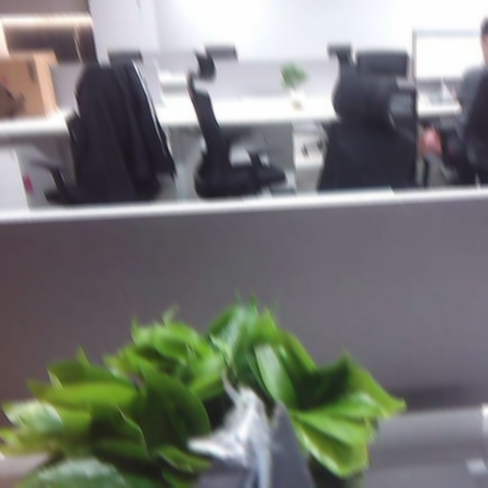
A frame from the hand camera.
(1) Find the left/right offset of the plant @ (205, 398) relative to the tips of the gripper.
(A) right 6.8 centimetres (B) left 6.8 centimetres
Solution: (B)
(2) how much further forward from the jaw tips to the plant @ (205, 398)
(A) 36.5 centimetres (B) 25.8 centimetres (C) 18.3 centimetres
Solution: (C)
